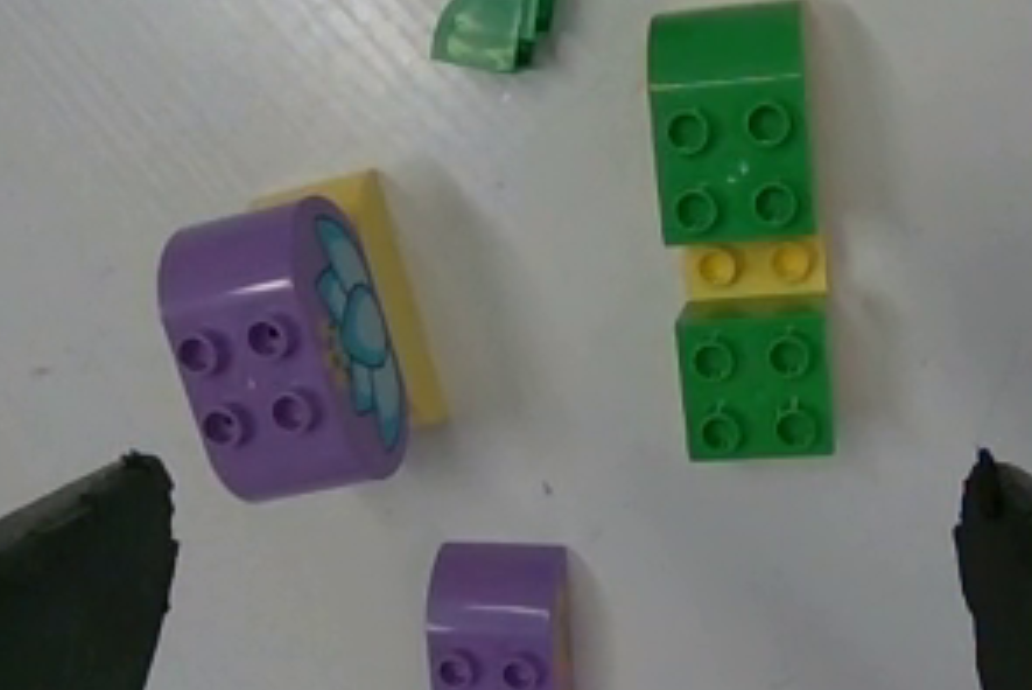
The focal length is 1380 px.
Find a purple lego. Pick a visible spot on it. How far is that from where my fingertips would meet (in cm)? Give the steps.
Where the fingertips would meet: pixel (559, 489), depth: about 14.9 cm
Purple lego: pixel (274, 316), depth: about 27.6 cm
Ahead = object depth - fingertip depth = 27.6 - 14.9 = 12.7 cm
Right of the fingertips: about -6.2 cm
Down from the fingertips: about -1.9 cm
Straight-line distance = sqrt(ahead^2 + right^2 + down^2) = sqrt(12.7^2 + (-6.2)^2 + (-1.9)^2) = 14.3 cm
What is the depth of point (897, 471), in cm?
32.0
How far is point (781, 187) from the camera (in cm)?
27.4
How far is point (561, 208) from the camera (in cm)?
31.9
